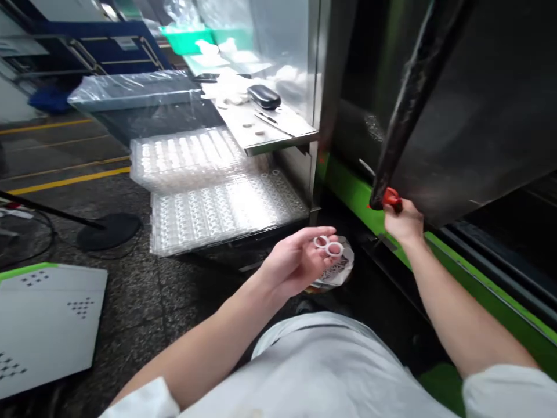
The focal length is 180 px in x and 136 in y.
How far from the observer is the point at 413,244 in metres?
0.290

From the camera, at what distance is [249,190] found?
73.9cm

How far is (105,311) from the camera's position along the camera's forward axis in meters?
1.352

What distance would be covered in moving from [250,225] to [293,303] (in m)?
0.962

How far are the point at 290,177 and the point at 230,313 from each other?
578 mm

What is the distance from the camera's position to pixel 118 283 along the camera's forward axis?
144.3 cm

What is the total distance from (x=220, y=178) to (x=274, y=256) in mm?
664

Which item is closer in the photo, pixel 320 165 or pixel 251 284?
pixel 251 284

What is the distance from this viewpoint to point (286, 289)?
0.693 ft

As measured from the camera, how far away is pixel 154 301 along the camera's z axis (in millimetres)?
1318

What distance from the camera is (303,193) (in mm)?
646

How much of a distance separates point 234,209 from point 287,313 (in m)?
1.014

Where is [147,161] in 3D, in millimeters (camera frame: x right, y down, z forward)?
(-480, -232, 762)

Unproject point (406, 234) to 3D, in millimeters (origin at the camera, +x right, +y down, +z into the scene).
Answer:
(236, 63, 303)

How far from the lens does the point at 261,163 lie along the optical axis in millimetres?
806

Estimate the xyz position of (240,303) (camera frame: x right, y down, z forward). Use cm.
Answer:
(-4.2, 13.9, 21.0)

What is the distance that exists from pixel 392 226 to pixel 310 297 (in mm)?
1138

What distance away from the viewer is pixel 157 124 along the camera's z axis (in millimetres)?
851

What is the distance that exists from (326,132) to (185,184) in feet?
2.133
